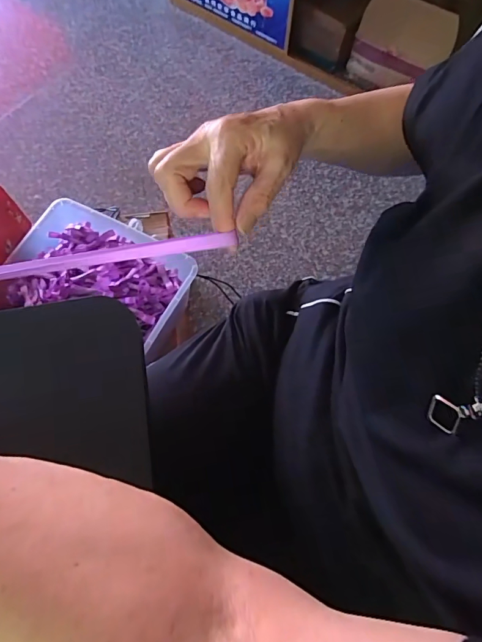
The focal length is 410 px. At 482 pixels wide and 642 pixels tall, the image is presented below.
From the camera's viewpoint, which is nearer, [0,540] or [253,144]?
[0,540]

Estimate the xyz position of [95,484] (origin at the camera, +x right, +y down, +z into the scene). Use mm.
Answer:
(-78, 80, 225)

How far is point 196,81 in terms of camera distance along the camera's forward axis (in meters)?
1.36

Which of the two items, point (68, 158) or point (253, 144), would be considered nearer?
point (253, 144)

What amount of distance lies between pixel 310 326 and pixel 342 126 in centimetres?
19.1

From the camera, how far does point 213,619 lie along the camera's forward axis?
0.620 feet

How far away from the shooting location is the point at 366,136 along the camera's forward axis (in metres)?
0.35

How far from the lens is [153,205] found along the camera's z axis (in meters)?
1.18

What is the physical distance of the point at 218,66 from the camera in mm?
1387

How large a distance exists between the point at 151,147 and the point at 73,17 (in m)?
0.78

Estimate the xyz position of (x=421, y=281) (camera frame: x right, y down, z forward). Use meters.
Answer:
(0.107, -0.030, 0.257)

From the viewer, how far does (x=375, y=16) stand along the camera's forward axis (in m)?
1.14

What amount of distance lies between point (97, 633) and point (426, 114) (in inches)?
14.50

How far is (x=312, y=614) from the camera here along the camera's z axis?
19.4 cm

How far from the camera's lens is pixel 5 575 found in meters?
0.17

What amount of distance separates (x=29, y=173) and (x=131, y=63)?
586 millimetres

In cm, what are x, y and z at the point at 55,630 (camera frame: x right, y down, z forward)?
(-7.1, 11.0, 16.8)

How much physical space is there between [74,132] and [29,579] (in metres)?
1.39

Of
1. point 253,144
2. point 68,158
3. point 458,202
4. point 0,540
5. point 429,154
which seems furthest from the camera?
point 68,158

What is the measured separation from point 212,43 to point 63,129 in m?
0.66

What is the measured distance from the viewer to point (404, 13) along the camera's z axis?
1104 millimetres

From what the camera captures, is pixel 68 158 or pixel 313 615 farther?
pixel 68 158

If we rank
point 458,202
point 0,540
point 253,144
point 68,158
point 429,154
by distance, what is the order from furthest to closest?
point 68,158
point 429,154
point 253,144
point 458,202
point 0,540
